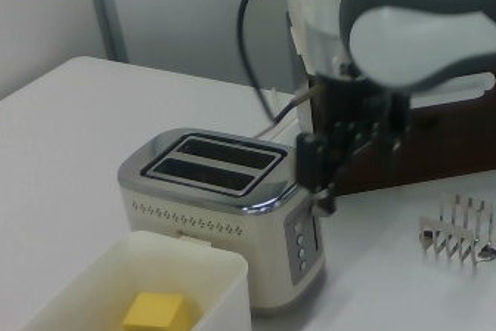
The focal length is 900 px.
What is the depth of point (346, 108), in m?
0.847
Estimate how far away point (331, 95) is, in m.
0.845
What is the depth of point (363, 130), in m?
0.901
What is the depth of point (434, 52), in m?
0.654
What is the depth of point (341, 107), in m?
0.848
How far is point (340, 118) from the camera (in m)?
0.858
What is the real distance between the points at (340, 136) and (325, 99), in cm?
4.4
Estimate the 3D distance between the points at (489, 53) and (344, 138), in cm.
26.4
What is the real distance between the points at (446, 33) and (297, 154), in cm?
27.3
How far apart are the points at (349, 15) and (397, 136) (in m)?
0.292
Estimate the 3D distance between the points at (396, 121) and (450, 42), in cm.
31.5
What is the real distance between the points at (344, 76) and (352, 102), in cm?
3.5
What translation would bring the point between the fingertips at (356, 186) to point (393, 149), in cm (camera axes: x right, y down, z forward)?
3.9, -3.9, -0.4
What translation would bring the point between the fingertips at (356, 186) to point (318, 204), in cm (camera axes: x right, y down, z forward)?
-4.0, 1.8, -3.4
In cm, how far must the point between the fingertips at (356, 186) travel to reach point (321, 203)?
5.9
